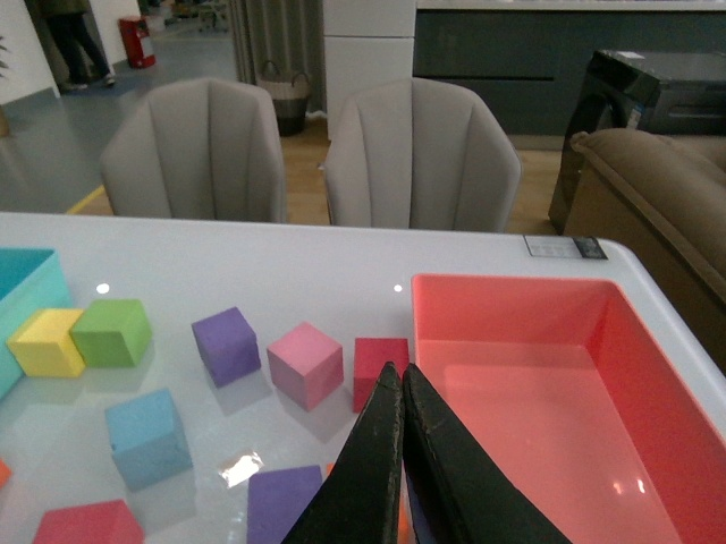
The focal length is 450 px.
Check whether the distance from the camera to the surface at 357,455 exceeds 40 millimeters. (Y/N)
Y
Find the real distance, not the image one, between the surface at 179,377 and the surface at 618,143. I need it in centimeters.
around 139.6 centimeters
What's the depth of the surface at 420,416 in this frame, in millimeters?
around 80 millimeters
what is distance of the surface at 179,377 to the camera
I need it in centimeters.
around 54.7 centimeters
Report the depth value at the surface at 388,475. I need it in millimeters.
around 67 millimeters
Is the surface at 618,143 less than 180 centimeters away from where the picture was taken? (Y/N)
Y
